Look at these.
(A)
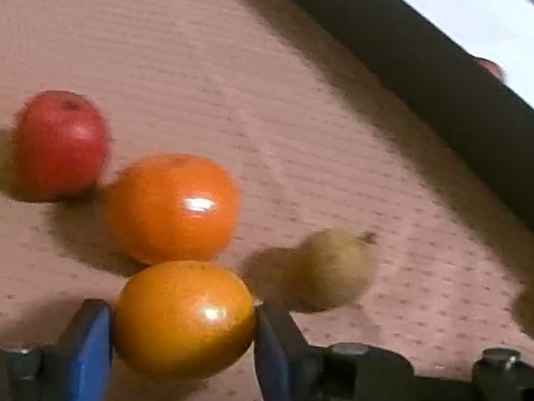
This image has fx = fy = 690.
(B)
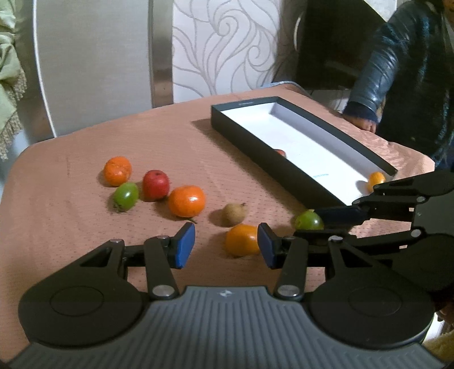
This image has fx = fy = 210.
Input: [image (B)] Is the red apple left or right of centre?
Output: left
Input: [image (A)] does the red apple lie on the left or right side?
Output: left
